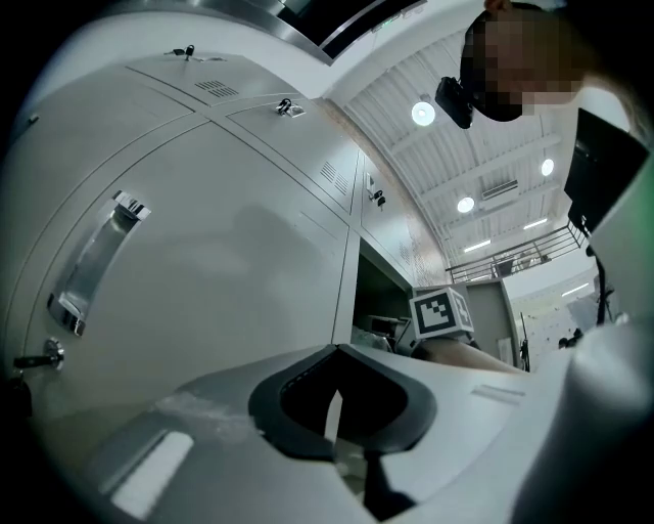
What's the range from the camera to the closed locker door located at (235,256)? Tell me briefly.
0.4 ft, roughly.
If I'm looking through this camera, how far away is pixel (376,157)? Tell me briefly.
About 8.1 ft from the camera.
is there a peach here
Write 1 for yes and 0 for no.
0
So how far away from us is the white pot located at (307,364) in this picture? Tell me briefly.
I can't find the white pot in this picture.
